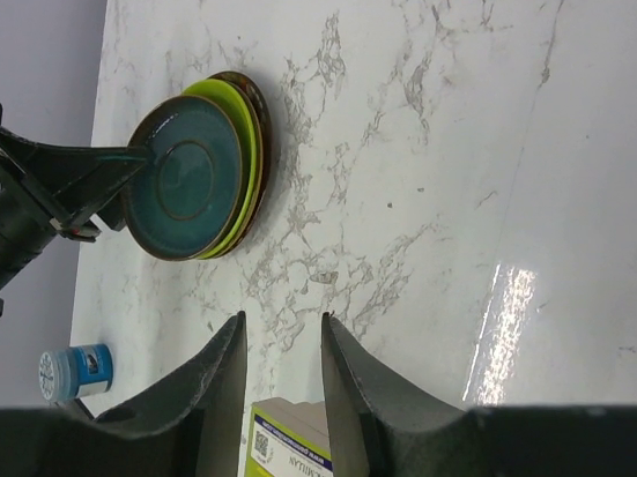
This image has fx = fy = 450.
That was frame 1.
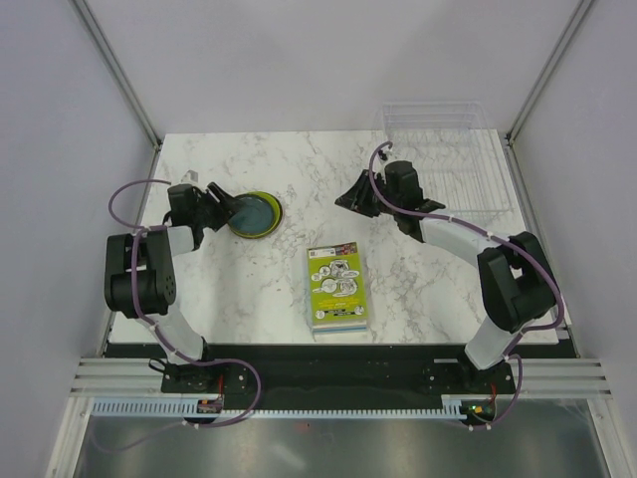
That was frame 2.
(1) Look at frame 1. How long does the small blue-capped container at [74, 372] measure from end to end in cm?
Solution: roughly 8.6 cm
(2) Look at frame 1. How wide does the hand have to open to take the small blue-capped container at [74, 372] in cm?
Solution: roughly 6.1 cm
